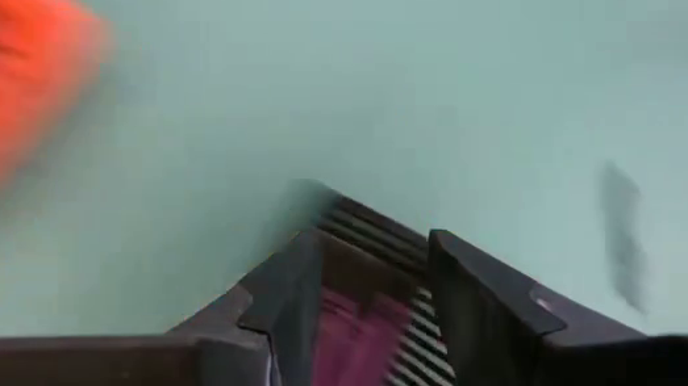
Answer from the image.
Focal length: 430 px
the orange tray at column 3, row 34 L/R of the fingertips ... Left
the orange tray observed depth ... 17 centimeters
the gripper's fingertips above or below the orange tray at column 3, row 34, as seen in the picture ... Below
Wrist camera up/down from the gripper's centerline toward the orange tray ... Up
